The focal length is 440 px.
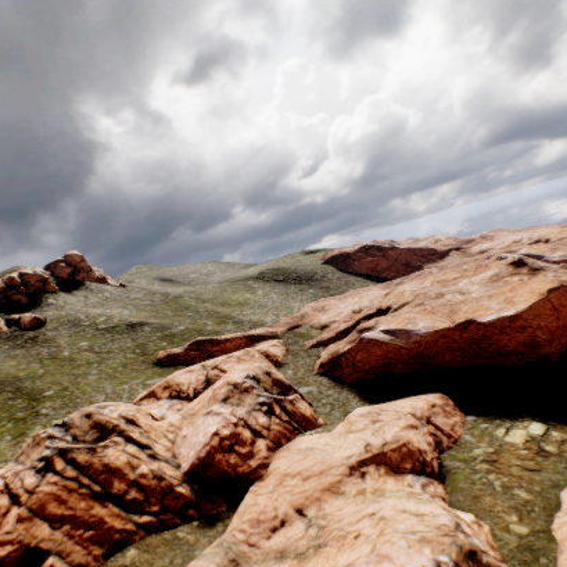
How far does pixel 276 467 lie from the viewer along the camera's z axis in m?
33.6

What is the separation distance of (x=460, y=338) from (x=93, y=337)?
51014 mm

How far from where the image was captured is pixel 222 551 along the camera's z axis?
25.7 metres

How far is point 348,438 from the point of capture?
3612 centimetres

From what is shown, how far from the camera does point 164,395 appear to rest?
152 ft

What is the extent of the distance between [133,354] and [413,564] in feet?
163

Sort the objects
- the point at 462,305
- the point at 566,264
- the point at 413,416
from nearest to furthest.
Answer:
1. the point at 413,416
2. the point at 462,305
3. the point at 566,264

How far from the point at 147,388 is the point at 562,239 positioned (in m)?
74.0

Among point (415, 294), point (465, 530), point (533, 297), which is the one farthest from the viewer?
point (415, 294)

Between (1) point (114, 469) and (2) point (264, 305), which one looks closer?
(1) point (114, 469)

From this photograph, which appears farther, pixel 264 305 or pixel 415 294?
pixel 264 305

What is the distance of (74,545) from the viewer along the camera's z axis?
26.7 m

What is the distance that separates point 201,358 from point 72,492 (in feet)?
100

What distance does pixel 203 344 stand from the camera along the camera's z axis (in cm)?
5949

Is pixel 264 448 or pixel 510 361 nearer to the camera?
pixel 264 448

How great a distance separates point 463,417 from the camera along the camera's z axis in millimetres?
42029

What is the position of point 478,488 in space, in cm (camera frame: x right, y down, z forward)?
(1453, 1554, 3255)

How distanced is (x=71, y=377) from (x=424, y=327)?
42.7m

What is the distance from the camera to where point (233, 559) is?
82.8ft

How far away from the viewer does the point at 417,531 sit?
21.6 meters

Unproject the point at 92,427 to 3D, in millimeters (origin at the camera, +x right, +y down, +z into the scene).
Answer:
(-15516, 11818, 33961)

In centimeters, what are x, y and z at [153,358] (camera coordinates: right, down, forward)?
(-1821, 1074, 5981)

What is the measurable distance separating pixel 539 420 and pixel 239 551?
2997 centimetres
